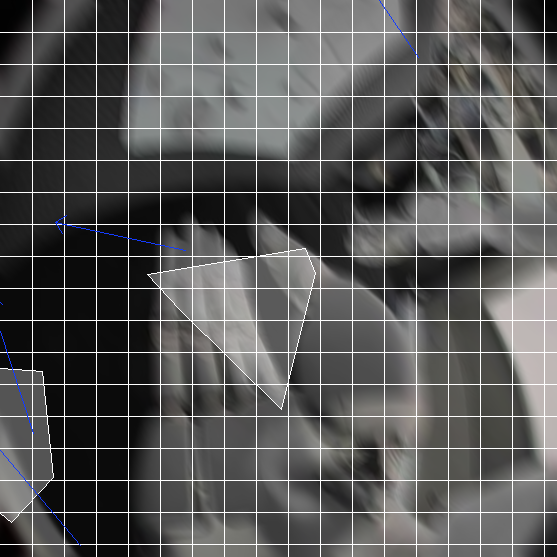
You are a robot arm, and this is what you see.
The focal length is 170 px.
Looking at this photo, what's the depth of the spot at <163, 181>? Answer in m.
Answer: Maybe 0.251 meters.
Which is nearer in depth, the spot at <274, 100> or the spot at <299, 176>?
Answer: The closer one is the spot at <274, 100>.
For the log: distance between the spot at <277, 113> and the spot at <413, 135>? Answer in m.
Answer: Looks like 1.421 meters.
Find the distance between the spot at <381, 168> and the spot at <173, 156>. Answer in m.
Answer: ~1.837 meters
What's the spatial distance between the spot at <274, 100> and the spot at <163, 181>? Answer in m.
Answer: Best guess: 0.224 meters.
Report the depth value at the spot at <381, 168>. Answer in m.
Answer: Close to 1.421 meters.
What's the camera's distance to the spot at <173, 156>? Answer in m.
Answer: 0.225 meters.
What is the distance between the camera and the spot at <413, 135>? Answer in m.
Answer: I'd say 0.943 meters.
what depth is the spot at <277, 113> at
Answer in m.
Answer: Approximately 0.280 meters.
